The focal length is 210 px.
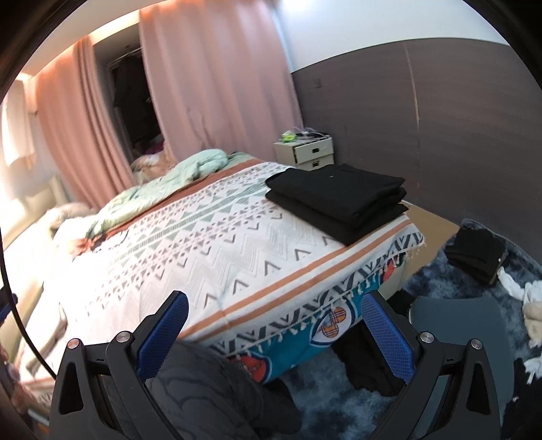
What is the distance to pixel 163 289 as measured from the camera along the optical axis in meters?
0.494

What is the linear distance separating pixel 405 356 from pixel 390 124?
153.8 centimetres

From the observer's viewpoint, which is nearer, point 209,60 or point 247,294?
point 247,294

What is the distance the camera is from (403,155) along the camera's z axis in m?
1.171

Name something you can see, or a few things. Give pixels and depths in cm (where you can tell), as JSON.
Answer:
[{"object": "grey chair seat", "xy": [457, 322]}, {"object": "bed", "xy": [190, 244], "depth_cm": 66.1}, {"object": "dark grey patterned garment", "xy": [210, 393], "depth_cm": 25.0}, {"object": "small bedside cabinet", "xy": [305, 152], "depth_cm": 169.7}]

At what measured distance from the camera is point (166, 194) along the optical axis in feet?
4.146

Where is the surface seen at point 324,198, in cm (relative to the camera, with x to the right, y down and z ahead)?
(12.1, -8.7, 49.5)

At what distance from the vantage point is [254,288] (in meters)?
0.435

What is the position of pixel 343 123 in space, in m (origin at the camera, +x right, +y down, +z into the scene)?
(0.595, -0.961, 1.556)

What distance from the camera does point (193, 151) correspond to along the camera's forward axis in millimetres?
1620

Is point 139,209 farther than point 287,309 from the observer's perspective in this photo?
Yes

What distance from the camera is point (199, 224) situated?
784 millimetres

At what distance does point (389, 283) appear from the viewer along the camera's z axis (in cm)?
58.3

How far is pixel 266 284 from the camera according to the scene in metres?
0.438

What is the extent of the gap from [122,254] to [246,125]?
1.561 meters

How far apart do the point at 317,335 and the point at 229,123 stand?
6.148 ft

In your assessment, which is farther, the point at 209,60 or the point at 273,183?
the point at 209,60

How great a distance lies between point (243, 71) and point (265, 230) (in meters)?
1.808
